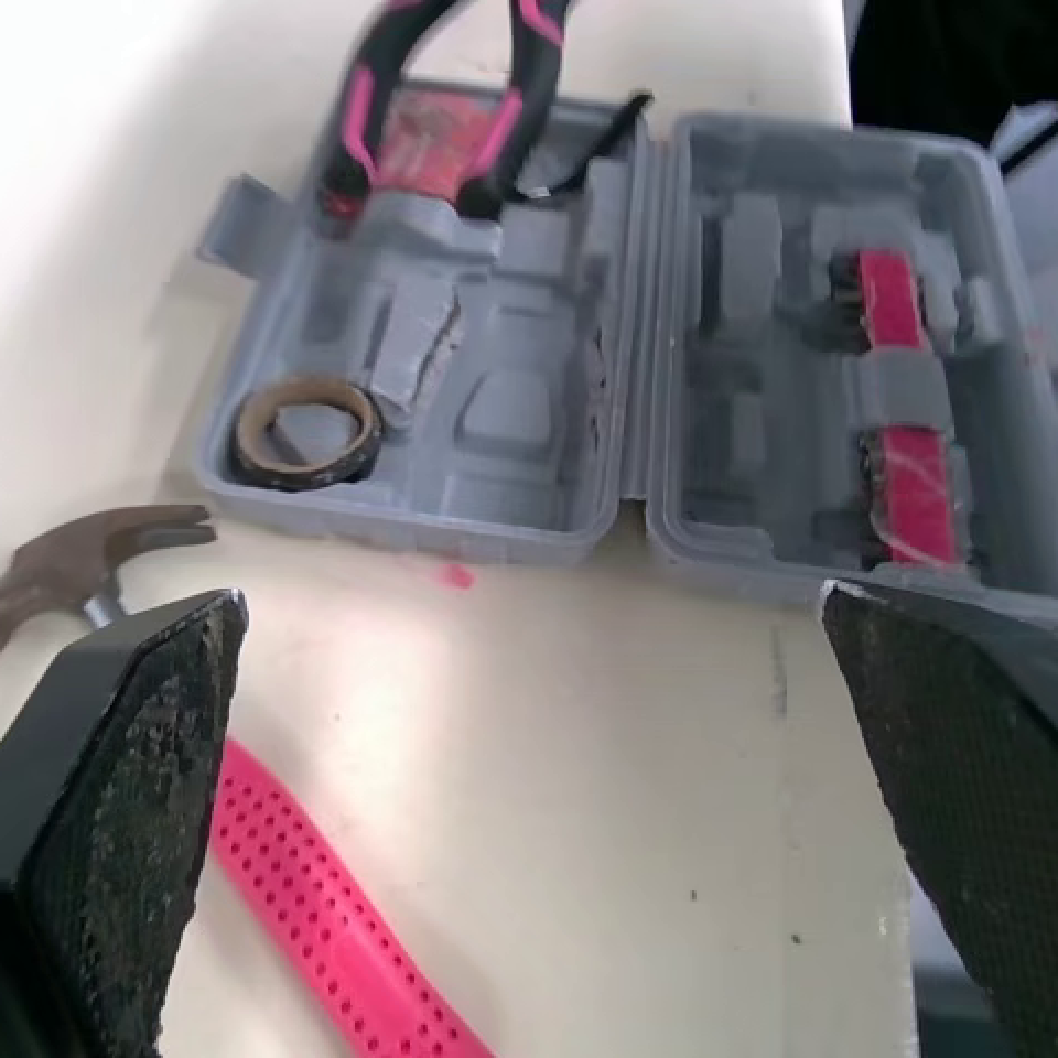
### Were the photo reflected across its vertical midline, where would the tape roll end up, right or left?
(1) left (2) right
(2) right

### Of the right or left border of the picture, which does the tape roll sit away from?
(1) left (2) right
(2) right

